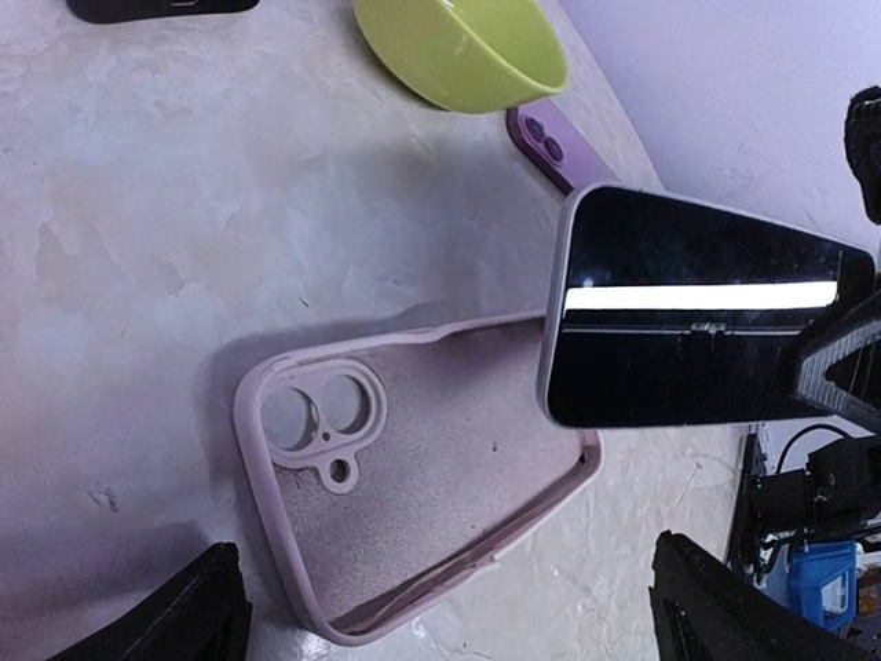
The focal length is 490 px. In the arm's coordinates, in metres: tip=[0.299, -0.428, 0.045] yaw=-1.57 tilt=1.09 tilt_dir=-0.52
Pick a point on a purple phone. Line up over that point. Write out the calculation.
Purple phone: pixel (543, 134)
Going straight down, the gripper lands at: (354, 563)
Error right in the picture ≈ 0.103 m
Error up in the picture ≈ 0.216 m
Picture right, in the arm's axes = (cos(yaw), sin(yaw)) = (cos(-1.57), sin(-1.57)) = (0.001, -1.000)
Picture up, in the arm's axes = (-sin(yaw), cos(yaw)) = (1.000, 0.001)
Move = error right × picture right + error up × picture up = 0.103 × (0.001, -1.000) + 0.216 × (1.000, 0.001) = (0.216, -0.103) m
Goal = tip + move = (0.299, -0.428) + (0.216, -0.103) = (0.515, -0.531) m
Length of the move = √(0.216² + (-0.103)²) = 0.239 m
Lined up before moving (within 0.02 m)? 0.239 ≥ 0.02, so no
